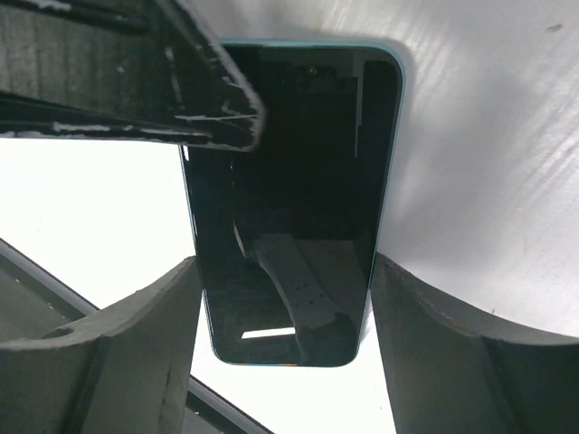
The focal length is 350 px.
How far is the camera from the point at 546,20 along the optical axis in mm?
98

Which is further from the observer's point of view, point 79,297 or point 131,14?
point 79,297

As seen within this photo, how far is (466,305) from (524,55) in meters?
0.075

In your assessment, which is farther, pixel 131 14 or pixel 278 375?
pixel 278 375

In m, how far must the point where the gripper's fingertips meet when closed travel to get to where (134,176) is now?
0.101

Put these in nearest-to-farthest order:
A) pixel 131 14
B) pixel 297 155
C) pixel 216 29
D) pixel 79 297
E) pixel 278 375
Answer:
pixel 131 14 < pixel 297 155 < pixel 216 29 < pixel 278 375 < pixel 79 297

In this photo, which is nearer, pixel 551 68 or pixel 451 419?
pixel 451 419

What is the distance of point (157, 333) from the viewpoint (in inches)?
3.70

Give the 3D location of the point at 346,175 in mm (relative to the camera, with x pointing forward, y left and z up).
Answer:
(119, -19, 16)

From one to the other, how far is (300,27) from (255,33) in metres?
0.018

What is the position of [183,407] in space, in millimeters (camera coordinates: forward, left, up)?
(116, 35, -61)

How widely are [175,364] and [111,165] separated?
13.0 cm

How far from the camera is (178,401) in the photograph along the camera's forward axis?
111 mm

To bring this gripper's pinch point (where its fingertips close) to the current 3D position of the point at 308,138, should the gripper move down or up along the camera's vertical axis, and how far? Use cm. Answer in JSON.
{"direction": "up", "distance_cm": 4.4}

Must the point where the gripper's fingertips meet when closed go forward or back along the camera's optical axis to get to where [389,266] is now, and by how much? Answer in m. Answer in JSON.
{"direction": "back", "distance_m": 0.024}

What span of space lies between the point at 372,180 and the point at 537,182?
54mm

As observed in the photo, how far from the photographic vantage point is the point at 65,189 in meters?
0.219

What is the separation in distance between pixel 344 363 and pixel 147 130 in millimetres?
139

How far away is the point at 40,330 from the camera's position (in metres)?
0.312

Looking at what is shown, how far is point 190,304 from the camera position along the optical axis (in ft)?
0.407

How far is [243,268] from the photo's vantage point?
14.1 cm

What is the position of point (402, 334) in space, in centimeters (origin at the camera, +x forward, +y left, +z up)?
(10.4, -3.3, -3.3)

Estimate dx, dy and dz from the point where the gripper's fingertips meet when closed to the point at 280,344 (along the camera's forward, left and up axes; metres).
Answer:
(0.013, 0.003, -0.039)

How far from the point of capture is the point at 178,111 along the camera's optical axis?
0.082 m

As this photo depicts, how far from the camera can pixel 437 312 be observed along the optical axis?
0.281ft

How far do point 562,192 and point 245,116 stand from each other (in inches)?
4.07

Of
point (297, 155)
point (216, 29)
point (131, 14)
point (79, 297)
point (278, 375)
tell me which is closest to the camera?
point (131, 14)
